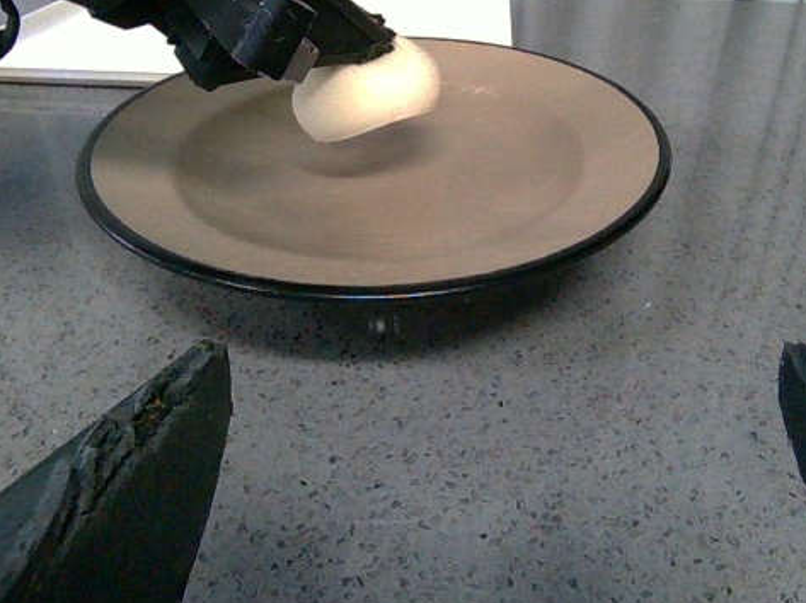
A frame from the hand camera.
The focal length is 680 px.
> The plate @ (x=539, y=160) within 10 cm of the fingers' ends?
No.
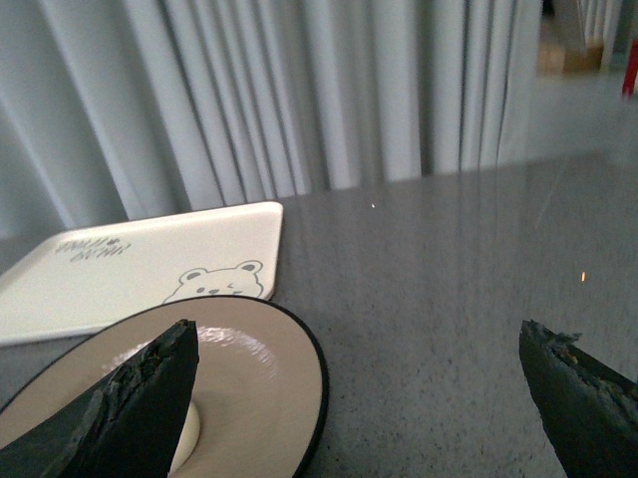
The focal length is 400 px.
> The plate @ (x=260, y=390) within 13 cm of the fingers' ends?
No.
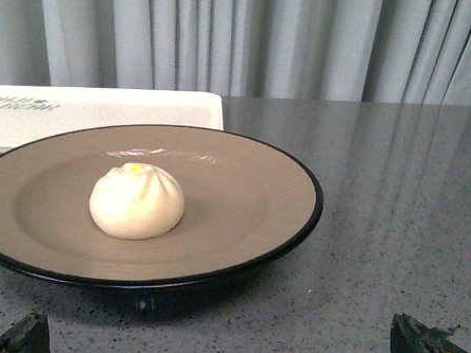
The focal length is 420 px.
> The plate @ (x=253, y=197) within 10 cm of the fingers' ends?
No.
